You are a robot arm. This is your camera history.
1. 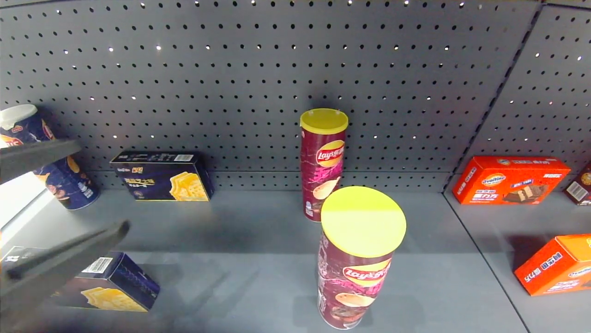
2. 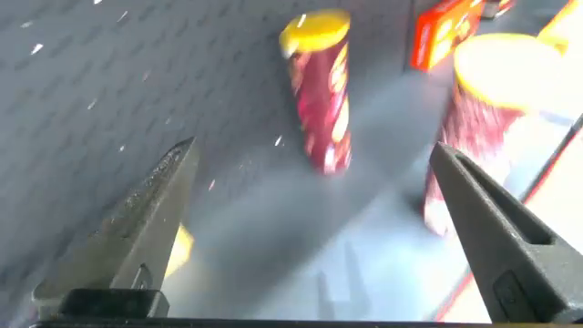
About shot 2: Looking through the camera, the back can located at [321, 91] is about 14.3 in away.
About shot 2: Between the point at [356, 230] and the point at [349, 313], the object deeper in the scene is the point at [356, 230].
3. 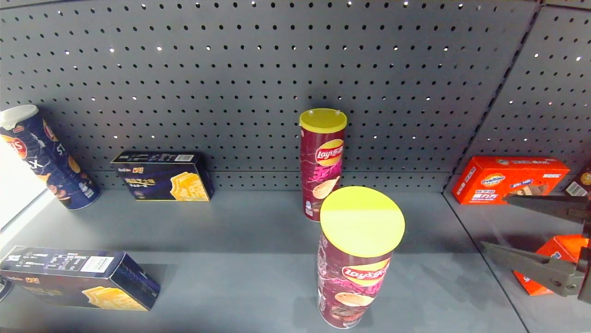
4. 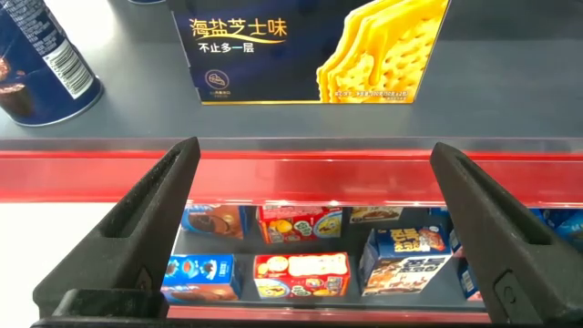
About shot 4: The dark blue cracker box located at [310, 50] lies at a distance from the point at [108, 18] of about 9.9 in.
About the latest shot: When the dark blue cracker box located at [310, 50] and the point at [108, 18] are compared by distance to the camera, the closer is the dark blue cracker box located at [310, 50].
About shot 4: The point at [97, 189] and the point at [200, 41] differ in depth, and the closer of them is the point at [200, 41].
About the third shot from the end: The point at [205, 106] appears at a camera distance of 14.3 in.
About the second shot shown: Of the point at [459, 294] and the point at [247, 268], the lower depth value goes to the point at [459, 294].
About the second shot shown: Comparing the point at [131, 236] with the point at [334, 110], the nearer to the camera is the point at [131, 236].
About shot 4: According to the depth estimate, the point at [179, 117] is 8.5 in from the camera.
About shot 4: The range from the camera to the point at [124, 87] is 9.4 in.
